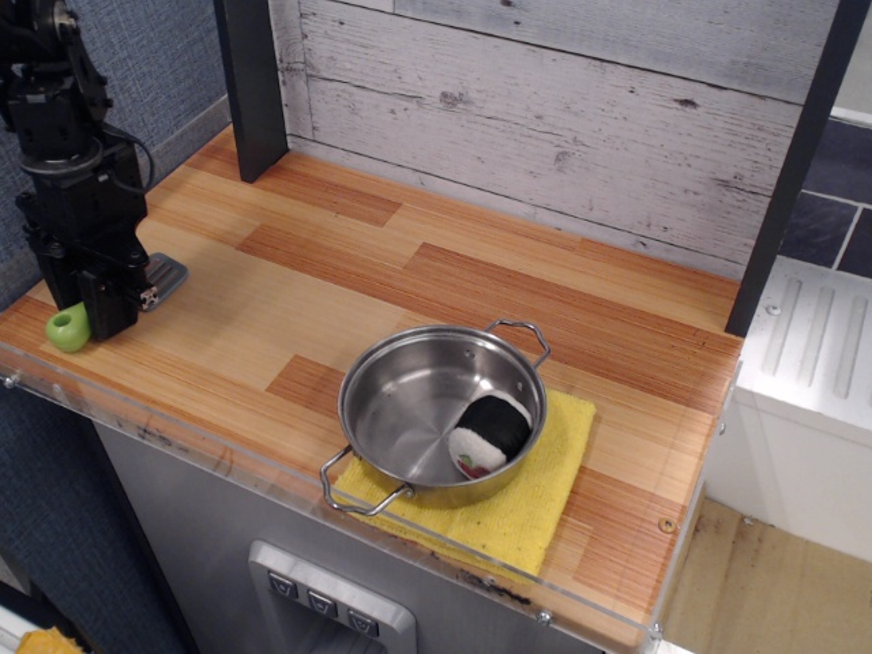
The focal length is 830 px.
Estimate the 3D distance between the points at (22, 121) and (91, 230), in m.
0.065
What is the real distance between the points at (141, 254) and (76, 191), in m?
0.044
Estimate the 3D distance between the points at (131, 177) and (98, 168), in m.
0.022
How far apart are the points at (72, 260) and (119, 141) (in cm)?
7.7
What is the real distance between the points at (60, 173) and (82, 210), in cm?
2.6
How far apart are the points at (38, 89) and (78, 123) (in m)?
0.023
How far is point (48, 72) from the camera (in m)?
0.407
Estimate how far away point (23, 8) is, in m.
0.342
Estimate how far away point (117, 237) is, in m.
0.438
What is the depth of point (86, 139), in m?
0.420
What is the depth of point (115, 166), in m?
0.433
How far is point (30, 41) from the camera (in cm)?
34.7
